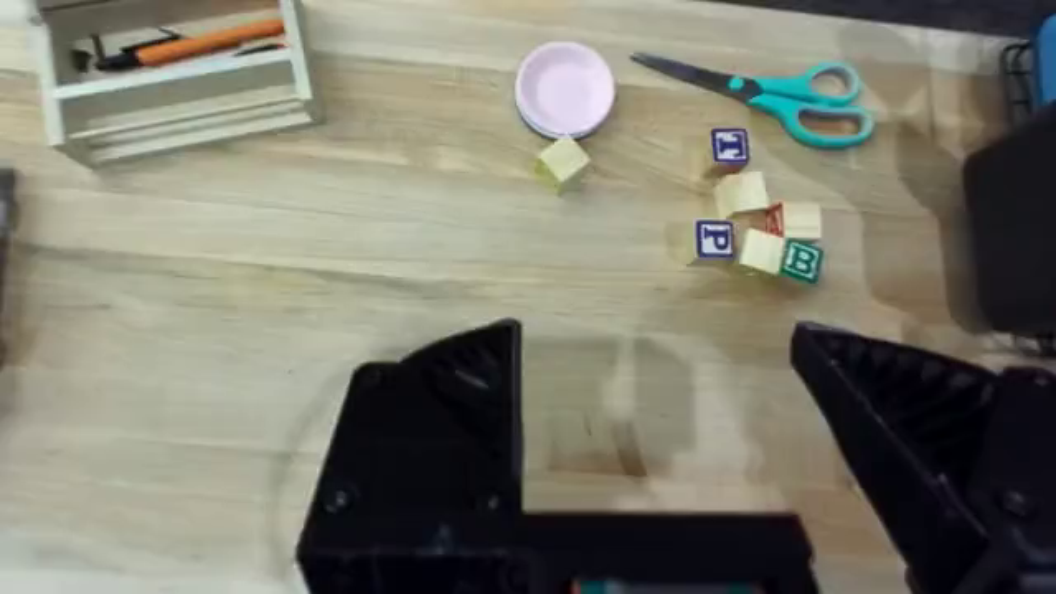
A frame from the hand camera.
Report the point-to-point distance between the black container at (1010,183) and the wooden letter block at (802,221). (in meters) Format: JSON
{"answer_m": 0.140}
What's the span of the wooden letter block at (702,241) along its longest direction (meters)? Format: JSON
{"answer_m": 0.053}
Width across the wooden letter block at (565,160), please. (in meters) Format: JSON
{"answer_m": 0.037}
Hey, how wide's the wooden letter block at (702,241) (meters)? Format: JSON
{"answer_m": 0.033}
